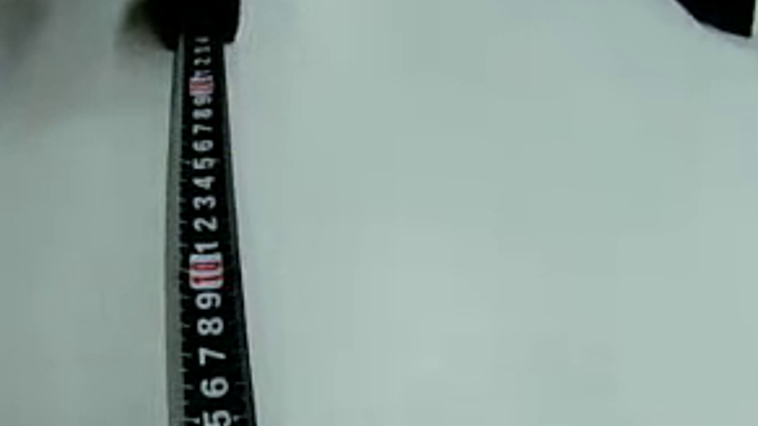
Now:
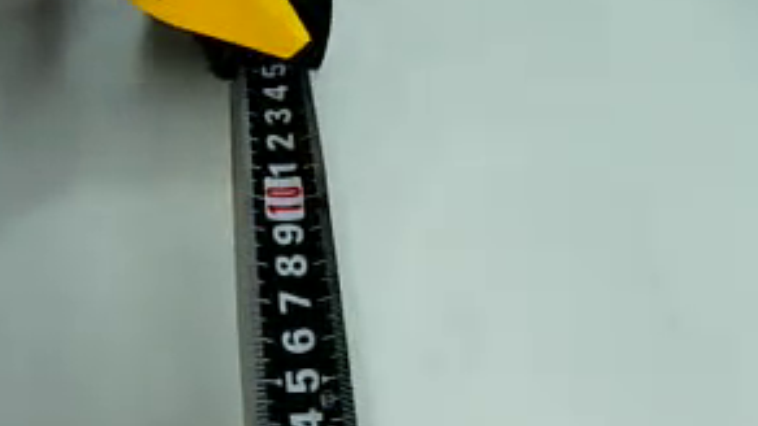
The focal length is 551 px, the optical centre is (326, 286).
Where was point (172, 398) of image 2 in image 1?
[112, 224]
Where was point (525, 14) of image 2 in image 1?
[386, 12]
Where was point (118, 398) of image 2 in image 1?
[74, 227]
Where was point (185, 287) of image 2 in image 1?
[129, 163]
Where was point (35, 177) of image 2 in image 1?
[32, 112]
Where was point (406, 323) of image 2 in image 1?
[276, 177]
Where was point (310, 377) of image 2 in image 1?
[200, 177]
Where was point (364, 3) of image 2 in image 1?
[269, 11]
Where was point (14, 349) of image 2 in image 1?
[4, 206]
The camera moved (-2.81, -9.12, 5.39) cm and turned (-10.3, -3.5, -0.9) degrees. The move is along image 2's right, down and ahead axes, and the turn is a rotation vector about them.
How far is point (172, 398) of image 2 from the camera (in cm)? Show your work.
Match in image 1: (112, 224)
Lens distortion: too large to triangulate
Depth ≈ 14.3 cm
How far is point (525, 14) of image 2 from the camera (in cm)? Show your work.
Match in image 1: (386, 12)
Lens distortion: too large to triangulate
Depth ≈ 19.5 cm
